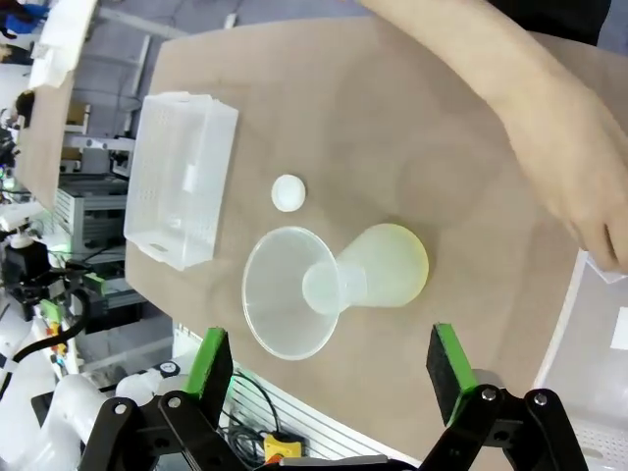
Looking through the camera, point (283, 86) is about 52 cm away.
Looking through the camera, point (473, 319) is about 39 cm away.
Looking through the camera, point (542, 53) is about 19 cm away.
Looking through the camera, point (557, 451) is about 7 cm away.
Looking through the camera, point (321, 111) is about 49 cm away.
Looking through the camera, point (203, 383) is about 11 cm away.
